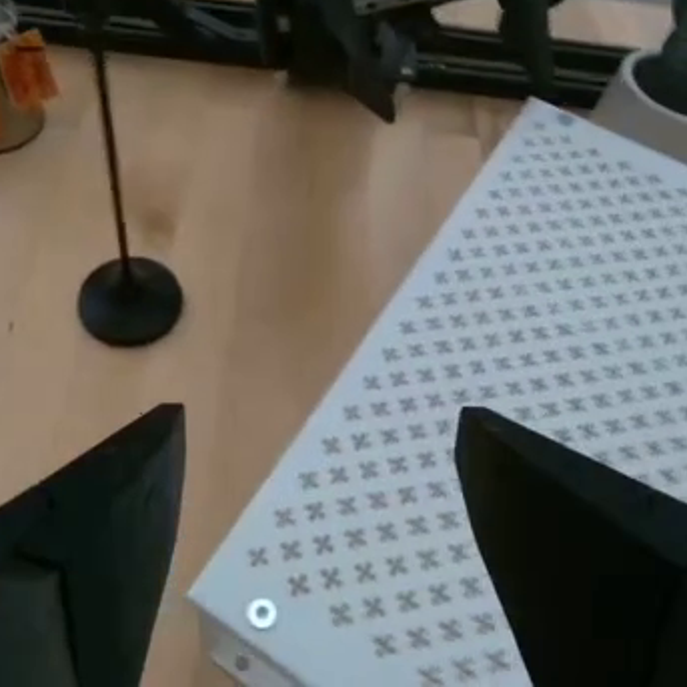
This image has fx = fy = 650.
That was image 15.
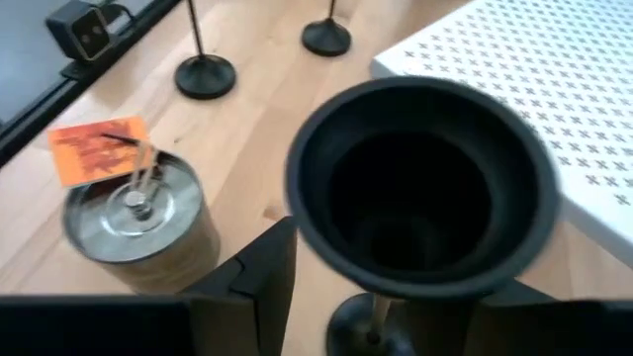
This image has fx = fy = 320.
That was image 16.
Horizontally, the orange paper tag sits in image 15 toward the left.
